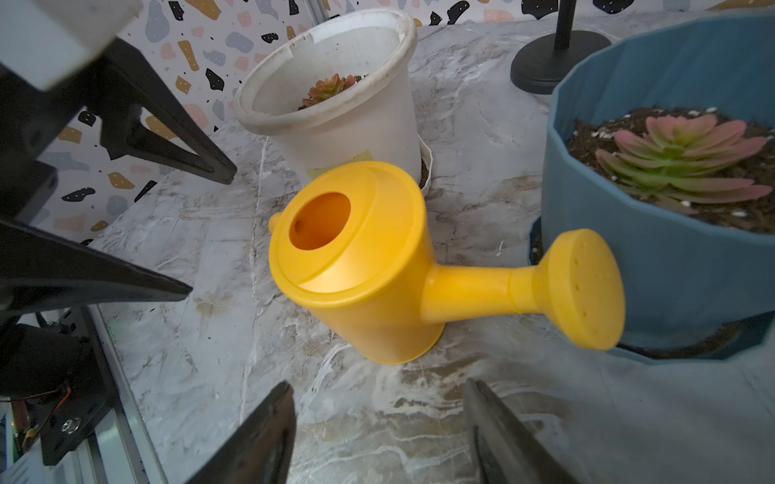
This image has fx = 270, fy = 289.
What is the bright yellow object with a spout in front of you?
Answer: A watering can
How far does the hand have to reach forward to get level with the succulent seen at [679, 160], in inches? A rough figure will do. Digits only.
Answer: 3
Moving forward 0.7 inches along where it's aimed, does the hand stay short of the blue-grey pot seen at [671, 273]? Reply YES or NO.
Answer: YES
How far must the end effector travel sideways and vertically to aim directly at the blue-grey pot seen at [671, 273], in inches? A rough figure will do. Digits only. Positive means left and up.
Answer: -5, +1
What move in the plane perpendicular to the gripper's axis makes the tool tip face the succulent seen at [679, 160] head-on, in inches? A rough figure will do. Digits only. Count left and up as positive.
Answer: -6, +2
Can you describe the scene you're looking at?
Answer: I see a yellow watering can standing on a marble-patterned surface, with a white planter behind it and a blue-grey planter to the right, each holding a succulent. The wall behind has a speckled terrazzo-like pattern, and there is a round black base with an upright post near the back. Dark gripper parts show at the left and bottom edges of the view.
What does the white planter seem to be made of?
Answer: It seems to be made of plastic.
